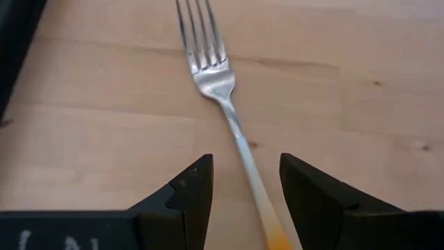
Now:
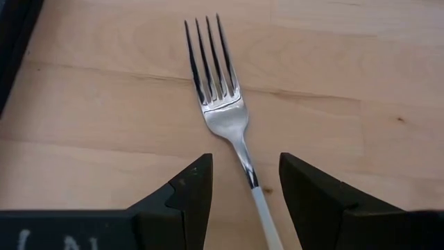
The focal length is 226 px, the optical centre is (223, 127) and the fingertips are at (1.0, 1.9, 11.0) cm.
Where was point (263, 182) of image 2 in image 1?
[248, 137]
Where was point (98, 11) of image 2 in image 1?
out of view
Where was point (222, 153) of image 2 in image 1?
[211, 112]
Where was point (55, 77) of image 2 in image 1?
[62, 50]
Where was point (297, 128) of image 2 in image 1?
[281, 91]
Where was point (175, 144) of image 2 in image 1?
[168, 105]
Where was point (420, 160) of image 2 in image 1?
[396, 119]
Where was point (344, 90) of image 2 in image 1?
[323, 58]
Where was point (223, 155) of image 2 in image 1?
[211, 114]
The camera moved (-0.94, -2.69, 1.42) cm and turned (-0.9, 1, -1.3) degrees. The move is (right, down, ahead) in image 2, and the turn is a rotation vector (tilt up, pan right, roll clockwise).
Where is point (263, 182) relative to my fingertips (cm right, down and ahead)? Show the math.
In image 1: (248, 137)
Lens distortion: small
Without the rotation = (248, 137) rotated by (0.9, -1, 1.3) degrees = (244, 134)
Parallax in y = 134 − 182 = -48 px
Pixels from centre = 134 − 127 = 7 px
Depth = (focal length × move down − pixels from centre × move ahead) ÷ parallax = (226 × (-2.69) − 7 × 1.42) ÷ (-48) = (-607.94 − 9.94) ÷ (-48) = -617.88 ÷ (-48) = 12.9 cm
Right of the camera = (x − centre x) × depth ÷ focal length = (263 − 223) × 12.9 ÷ 226 = 2.3 cm
Down from the camera = (y − centre y) × depth ÷ focal length = (182 − 127) × 12.9 ÷ 226 = 3.1 cm
Offset = (right, down, depth) − fingertips = (2.3, 3.1, 12.9) − (1.0, 1.9, 11.0) = (1.3, 1.2, 1.9) cm
Would the fingertips close on that exact spot? no
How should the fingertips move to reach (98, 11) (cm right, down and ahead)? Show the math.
In image 1: out of view, so can't triangulate
Depth ≈ 14.7 cm
Right of the camera ≈ -8.3 cm
Down from the camera ≈ -7.6 cm
Offset = (right, down, depth) − fingertips = (-8.3, -7.6, 14.7) − (1.0, 1.9, 11.0) = (-9.3, -9.5, 3.7) cm
Would the fingertips close on that exact spot? no
